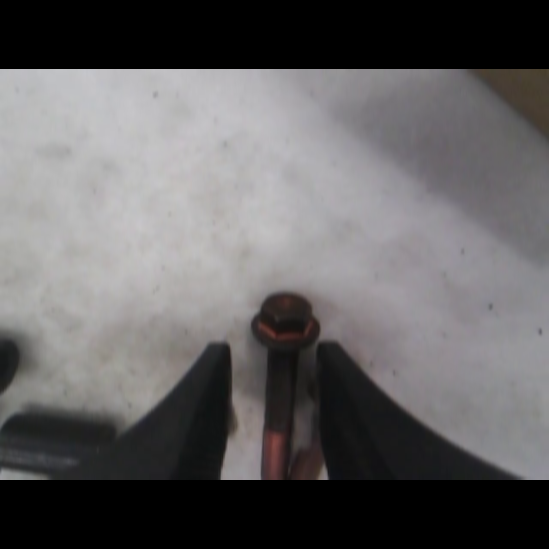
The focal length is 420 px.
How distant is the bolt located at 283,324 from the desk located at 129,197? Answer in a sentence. The bolt located at 283,324 lies at a distance from the desk located at 129,197 of about 5.9 cm.
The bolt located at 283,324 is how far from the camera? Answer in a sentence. The range from the camera to the bolt located at 283,324 is 12.2 cm.
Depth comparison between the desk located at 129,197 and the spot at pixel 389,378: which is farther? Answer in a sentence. Between the desk located at 129,197 and the spot at pixel 389,378, the object deeper in the scene is the spot at pixel 389,378.
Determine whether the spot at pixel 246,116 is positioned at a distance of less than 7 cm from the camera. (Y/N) N.
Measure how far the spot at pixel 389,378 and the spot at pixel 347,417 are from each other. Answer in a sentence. distance from the spot at pixel 389,378 to the spot at pixel 347,417 is roughly 6.7 cm
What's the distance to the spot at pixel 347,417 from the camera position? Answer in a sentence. In this image, the depth of the spot at pixel 347,417 is roughly 8.4 cm.
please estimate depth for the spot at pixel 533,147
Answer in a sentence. The distance from the camera to the spot at pixel 533,147 comes out to 11.8 cm.
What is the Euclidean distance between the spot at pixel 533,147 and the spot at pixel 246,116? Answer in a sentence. The 3D distance between the spot at pixel 533,147 and the spot at pixel 246,116 comes to 8.1 cm.
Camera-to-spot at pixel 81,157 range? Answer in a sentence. The depth of the spot at pixel 81,157 is 12.1 cm.
